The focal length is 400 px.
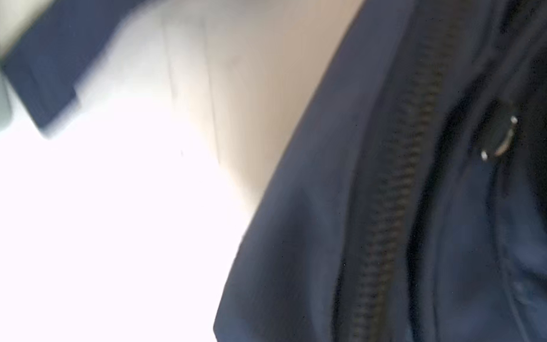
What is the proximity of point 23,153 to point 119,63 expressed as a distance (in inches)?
1.55

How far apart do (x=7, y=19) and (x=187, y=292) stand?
0.095 metres

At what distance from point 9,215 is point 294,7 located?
110 mm

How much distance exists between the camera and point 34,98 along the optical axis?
5.25 inches

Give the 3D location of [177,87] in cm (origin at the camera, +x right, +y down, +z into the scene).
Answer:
(-2.9, -2.5, 13.8)

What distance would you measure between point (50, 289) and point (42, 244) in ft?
0.053

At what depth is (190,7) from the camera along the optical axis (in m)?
0.132

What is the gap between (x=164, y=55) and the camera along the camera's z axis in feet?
0.444

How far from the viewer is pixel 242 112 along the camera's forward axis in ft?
0.467

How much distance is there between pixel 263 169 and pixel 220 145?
0.017 meters

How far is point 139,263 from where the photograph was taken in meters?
0.154

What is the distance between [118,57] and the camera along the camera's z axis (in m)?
0.135

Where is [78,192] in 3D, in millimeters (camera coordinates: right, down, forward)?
(-61, 7, 145)

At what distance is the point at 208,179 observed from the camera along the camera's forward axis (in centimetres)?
14.8

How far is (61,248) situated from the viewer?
0.493 ft

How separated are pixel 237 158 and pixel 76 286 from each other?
0.232 feet

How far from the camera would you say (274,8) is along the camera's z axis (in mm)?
134

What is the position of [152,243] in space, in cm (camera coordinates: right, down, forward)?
(-4.1, 2.5, 15.2)
